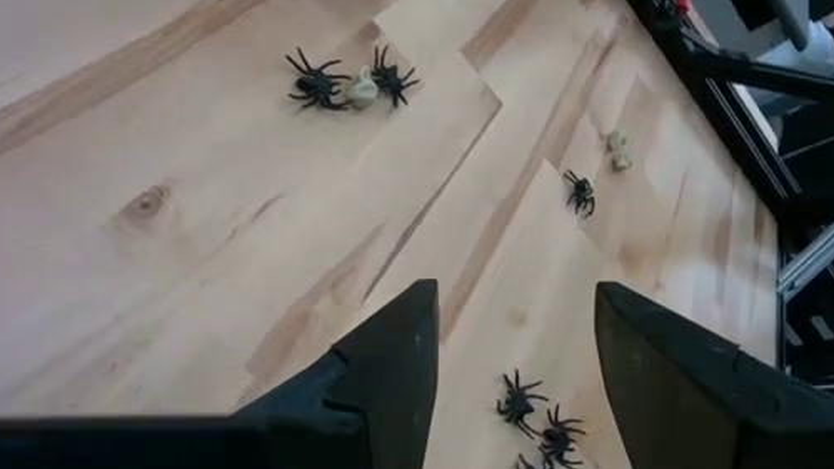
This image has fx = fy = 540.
<question>Should the arm shift up or down, in the image from its camera, to be aimed at the black spider near <319, 85>?</question>
<answer>Up</answer>
<question>left/right distance from the fingertips to the black spider near <319, 85>
I need it in metres.</question>
<answer>0.079 metres left</answer>
<question>Robot self-check: advance 0.3 metres in gripper direction; still short of the black spider near <319, 85>? (Y/N)</question>
<answer>N</answer>
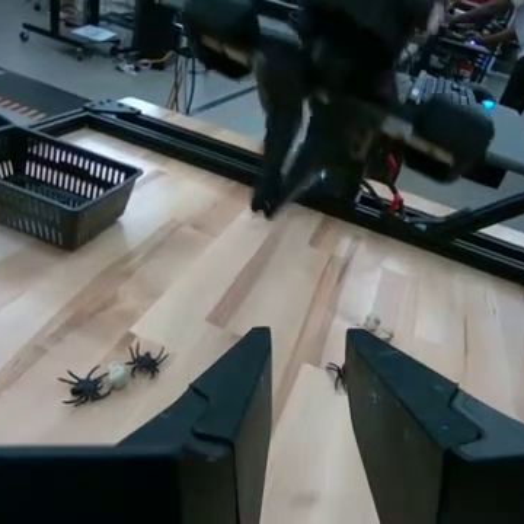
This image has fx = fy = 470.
<question>Should the arm shift up or down, in the image from its camera, to be aimed at the black spider near <86, 386>?</question>
<answer>Down</answer>
<question>left/right distance from the fingertips to the black spider near <86, 386>
I need it in metres.</question>
<answer>0.128 metres left</answer>
<question>Robot self-check: advance 0.074 metres in gripper direction; still short of the black spider near <86, 386>? (Y/N)</question>
<answer>Y</answer>
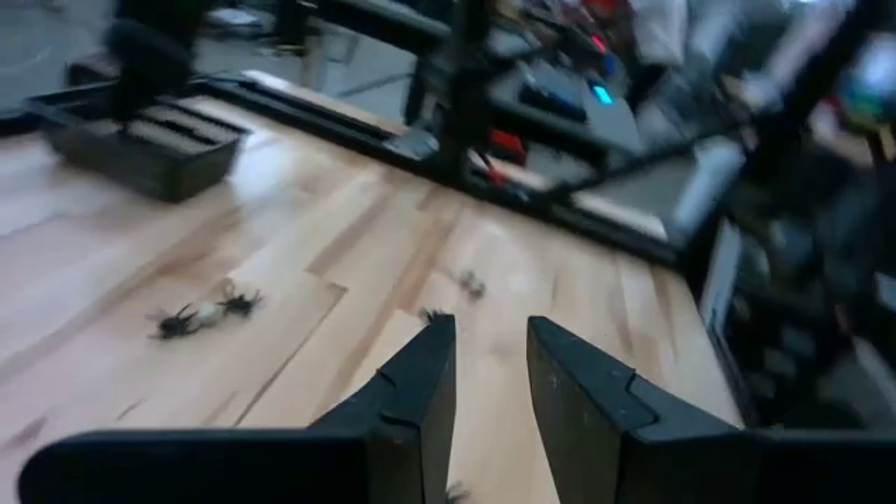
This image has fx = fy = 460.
<question>left/right distance from the fingertips to the black spider near <175, 326>
I need it in metres.</question>
<answer>0.196 metres left</answer>
<question>Robot self-check: advance 0.1 metres in gripper direction; still short of the black spider near <175, 326>? (Y/N)</question>
<answer>Y</answer>
